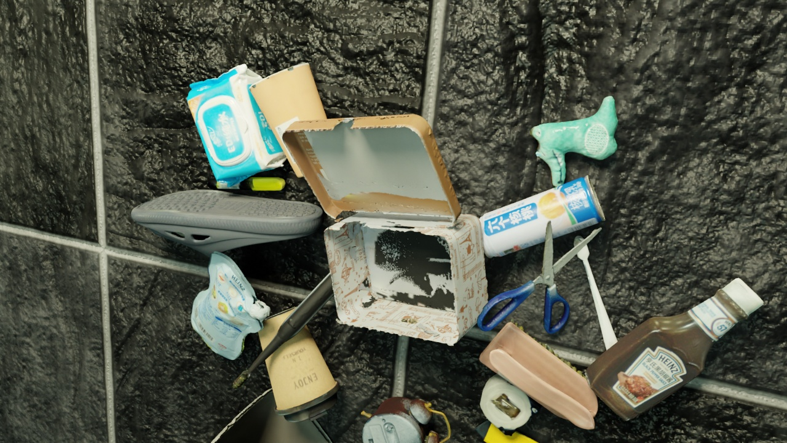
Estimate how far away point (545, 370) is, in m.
0.636
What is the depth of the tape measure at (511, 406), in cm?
70.9
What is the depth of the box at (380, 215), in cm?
62.9
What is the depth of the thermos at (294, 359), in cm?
77.0
